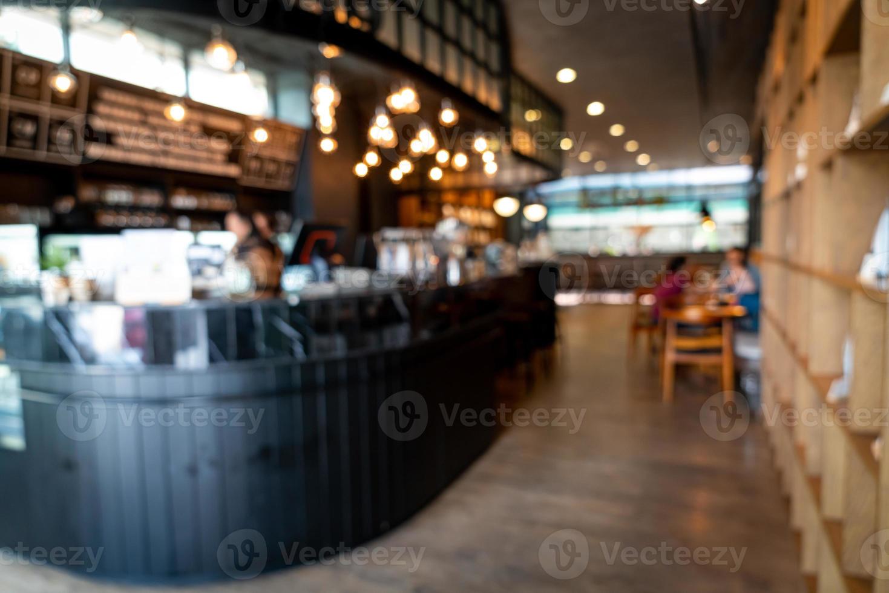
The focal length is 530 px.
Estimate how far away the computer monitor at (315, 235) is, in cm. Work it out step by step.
Edges: (287, 264), (342, 228)
Real span ~ 43.1 cm
Span in pixels = sqrt((342 - 287)**2 + (264 - 228)**2) = 66 px
Depth = focal length * real span / span in pixels = 530 * 43.1 / 66 = 346.1 cm
